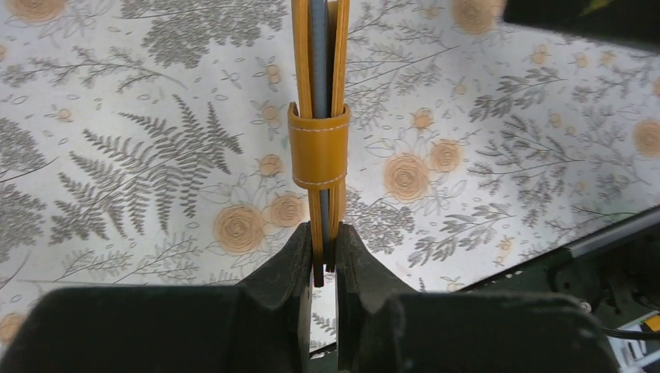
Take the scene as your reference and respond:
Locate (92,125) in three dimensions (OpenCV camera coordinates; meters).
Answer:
(-0.186, -0.050, 0.257)

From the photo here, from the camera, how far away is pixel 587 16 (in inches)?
4.49

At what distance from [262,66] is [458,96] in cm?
17.6

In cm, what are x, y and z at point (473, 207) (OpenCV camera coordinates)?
(12.7, 1.5, 29.9)

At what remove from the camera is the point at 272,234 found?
27.2 cm

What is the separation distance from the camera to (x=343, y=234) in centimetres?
12.6

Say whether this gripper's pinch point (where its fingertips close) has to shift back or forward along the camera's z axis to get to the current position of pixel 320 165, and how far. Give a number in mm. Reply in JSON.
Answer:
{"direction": "back", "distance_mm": 49}

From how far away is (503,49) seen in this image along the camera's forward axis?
0.314m

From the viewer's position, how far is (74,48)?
0.258 meters

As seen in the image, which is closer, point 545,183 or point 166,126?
point 166,126

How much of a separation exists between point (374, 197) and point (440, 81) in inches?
4.86

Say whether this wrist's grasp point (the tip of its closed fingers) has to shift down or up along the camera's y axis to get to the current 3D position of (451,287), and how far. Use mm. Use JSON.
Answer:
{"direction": "down", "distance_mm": 67}

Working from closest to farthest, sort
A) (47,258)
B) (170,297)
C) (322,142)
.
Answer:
1. (170,297)
2. (322,142)
3. (47,258)

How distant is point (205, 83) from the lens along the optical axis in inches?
10.68

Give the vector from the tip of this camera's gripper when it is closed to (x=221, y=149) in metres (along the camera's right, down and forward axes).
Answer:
(-0.087, -0.051, 0.121)

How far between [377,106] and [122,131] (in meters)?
0.207

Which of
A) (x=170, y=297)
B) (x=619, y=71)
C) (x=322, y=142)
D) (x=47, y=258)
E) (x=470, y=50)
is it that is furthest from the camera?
(x=619, y=71)

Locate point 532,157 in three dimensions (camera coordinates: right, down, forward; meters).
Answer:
(0.188, -0.031, 0.311)

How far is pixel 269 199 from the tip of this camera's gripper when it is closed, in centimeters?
13.3

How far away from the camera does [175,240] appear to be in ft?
0.854

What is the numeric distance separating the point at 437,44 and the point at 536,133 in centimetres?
12.6

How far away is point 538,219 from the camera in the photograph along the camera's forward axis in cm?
30.8

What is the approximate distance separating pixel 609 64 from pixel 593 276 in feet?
0.690

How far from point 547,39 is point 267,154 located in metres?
0.291

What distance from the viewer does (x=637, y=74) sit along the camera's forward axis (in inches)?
13.15

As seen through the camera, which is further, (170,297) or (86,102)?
(86,102)

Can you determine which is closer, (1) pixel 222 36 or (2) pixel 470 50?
(1) pixel 222 36
